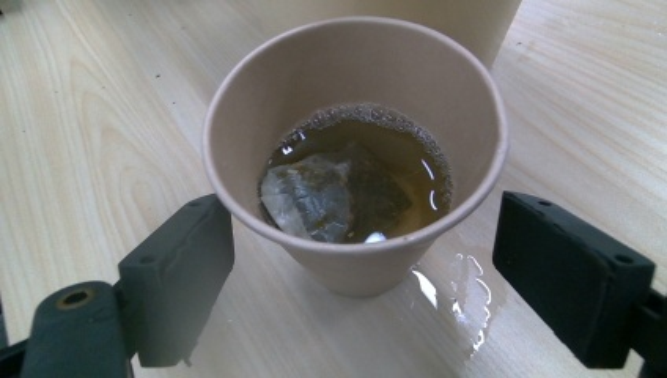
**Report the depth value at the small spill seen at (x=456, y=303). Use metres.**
0.136 metres.

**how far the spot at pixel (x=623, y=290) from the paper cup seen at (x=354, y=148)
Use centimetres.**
8.1 centimetres.

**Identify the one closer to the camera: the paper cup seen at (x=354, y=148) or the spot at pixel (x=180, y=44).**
The paper cup seen at (x=354, y=148).

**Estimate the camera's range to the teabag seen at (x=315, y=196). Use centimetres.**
10.8 centimetres.

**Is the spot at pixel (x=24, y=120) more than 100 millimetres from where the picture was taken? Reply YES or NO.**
YES.

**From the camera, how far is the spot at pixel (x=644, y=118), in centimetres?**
17.0 centimetres.

